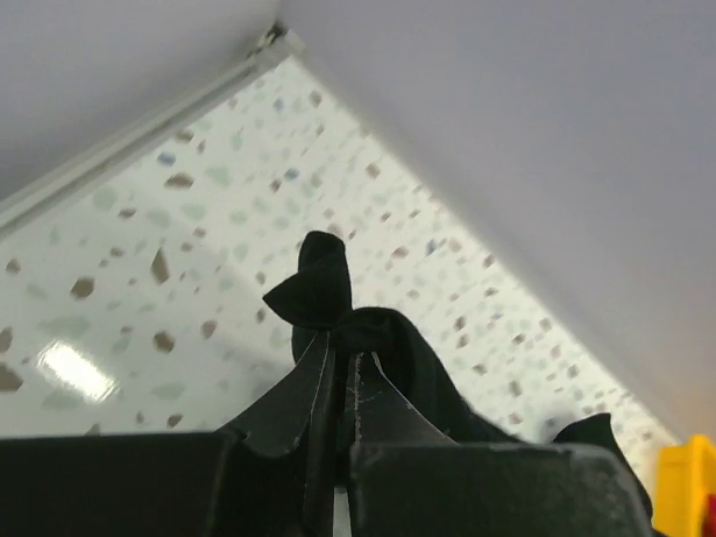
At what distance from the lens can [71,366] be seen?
0.34 m

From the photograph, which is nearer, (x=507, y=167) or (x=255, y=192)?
(x=255, y=192)

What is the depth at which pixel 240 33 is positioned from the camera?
54.4 cm

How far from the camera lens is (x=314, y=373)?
10.7cm

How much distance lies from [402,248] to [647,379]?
46.9cm

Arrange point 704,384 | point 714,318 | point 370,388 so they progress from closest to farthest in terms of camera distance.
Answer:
point 370,388, point 714,318, point 704,384

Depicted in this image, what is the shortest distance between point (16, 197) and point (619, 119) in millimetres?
574

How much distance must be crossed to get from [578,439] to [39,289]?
61.4cm

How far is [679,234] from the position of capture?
52.5cm

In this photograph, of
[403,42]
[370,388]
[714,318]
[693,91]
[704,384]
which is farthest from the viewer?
[704,384]

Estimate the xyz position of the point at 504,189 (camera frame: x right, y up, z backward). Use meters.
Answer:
(0.195, 0.105, -0.598)

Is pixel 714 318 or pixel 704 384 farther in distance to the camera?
pixel 704 384

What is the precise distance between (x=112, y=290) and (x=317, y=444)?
14.19 inches

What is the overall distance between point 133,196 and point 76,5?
16.1 centimetres

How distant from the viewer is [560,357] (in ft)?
2.09

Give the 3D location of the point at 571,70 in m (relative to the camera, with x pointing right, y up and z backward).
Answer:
(0.224, 0.208, -0.467)

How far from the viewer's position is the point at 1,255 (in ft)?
1.14

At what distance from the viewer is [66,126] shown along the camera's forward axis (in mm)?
377

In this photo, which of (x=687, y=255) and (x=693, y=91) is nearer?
(x=693, y=91)

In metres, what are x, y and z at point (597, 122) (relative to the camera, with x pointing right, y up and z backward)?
(0.264, 0.160, -0.488)

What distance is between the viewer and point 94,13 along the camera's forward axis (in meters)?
0.31

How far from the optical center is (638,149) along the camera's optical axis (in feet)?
1.59

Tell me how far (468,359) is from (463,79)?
333 millimetres
